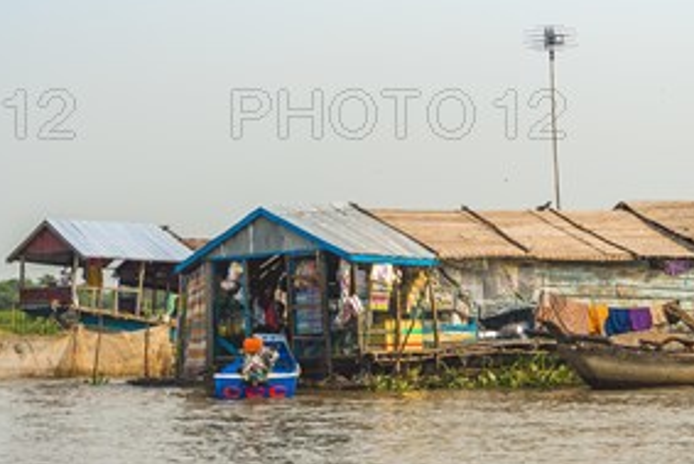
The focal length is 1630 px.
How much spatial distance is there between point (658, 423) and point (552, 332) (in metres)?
5.13

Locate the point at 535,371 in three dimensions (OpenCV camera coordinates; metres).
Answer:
(2.84, 2.10, 24.40)

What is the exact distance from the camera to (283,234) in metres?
25.2

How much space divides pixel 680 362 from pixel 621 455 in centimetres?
802

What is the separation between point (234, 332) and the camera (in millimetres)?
26668

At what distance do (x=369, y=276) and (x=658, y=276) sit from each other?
19.7 ft

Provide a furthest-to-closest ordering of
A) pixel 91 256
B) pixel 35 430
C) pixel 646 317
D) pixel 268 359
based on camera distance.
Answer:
pixel 91 256 > pixel 646 317 > pixel 268 359 > pixel 35 430

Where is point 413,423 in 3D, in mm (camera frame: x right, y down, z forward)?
(761, 2189, 18713)

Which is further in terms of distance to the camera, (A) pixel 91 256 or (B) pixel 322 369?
(A) pixel 91 256

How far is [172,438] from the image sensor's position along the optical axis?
1767 cm

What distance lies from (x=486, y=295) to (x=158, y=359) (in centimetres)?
641

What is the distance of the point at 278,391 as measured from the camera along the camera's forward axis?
75.9 ft

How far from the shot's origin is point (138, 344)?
29.4 meters

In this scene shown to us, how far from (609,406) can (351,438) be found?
15.8 feet

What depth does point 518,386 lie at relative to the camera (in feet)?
79.8

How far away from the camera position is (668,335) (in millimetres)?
23412

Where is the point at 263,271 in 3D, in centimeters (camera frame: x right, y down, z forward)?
(-135, 64, 2681)

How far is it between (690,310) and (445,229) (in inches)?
184

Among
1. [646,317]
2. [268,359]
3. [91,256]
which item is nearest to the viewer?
[268,359]

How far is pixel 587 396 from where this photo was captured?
22.5 metres

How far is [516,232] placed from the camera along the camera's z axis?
91.8 feet

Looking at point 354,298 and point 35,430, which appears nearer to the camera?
point 35,430

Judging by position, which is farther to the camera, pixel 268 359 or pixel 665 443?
pixel 268 359
